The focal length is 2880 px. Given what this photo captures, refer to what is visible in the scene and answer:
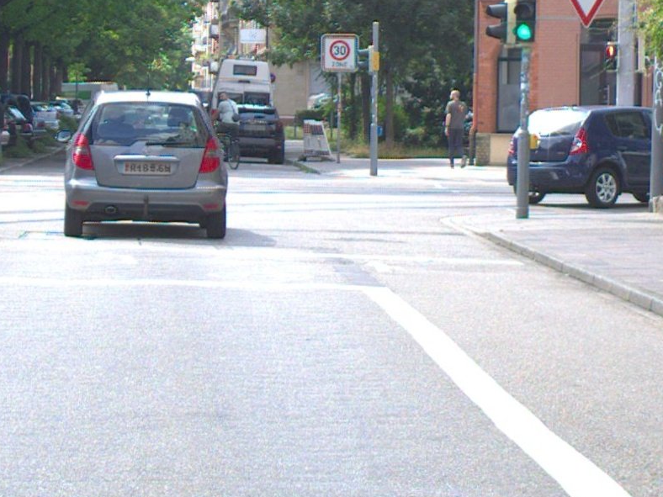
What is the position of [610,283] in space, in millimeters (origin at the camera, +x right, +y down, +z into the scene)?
(2429, 306, 25378)

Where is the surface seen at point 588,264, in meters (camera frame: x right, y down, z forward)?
(2.44, 0.15, 27.59)

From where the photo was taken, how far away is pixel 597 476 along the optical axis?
12196 millimetres

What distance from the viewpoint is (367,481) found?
11600 millimetres

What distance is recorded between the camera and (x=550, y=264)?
27.7 m

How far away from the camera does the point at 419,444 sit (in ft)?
43.3

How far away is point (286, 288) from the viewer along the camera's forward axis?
23.0 m

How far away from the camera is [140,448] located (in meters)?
12.8

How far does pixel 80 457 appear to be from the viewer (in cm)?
1251

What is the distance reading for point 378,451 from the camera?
12884 mm

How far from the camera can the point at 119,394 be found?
49.0ft

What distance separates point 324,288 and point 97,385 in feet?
24.8

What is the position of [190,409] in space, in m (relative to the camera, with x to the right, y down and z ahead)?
(-0.69, 0.79, 14.14)
